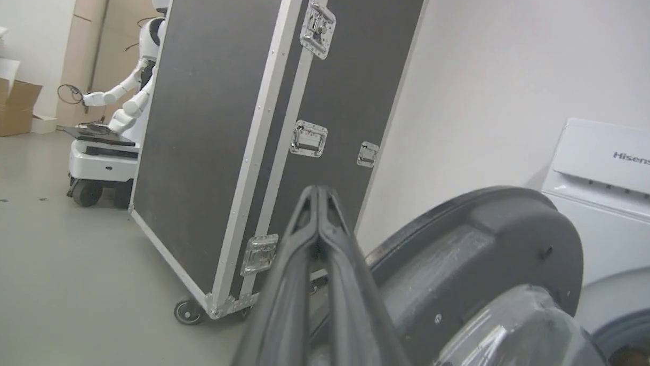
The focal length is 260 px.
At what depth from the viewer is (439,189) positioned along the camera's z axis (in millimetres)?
1088

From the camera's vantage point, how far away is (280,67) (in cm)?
69.1

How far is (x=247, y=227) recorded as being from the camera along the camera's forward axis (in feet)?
2.538

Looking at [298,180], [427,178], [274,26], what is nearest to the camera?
[274,26]

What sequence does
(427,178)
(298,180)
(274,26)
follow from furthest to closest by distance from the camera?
(427,178) > (298,180) > (274,26)

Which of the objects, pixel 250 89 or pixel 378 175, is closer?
pixel 250 89

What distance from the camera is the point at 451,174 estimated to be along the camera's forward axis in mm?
1058

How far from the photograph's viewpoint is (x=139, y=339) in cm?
82.7

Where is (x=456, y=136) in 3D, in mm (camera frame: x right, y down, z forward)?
(532, -189, 1054)

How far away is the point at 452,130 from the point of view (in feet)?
3.496

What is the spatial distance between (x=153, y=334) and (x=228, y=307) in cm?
31.4

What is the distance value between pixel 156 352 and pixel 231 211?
523mm

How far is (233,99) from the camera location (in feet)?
2.538

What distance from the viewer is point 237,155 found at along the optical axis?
745 millimetres

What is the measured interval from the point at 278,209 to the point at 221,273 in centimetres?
25.1

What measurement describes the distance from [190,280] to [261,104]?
646 millimetres

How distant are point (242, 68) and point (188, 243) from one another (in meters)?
0.617

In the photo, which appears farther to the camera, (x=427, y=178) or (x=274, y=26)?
(x=427, y=178)

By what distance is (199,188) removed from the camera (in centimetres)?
87.3

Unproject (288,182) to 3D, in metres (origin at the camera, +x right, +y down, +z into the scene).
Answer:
(-0.119, 0.000, 0.834)

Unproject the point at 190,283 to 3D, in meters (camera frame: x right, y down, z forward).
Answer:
(-0.461, 0.343, 0.879)

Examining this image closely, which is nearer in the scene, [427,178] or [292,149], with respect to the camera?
[292,149]

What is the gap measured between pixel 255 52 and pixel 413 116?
750 millimetres
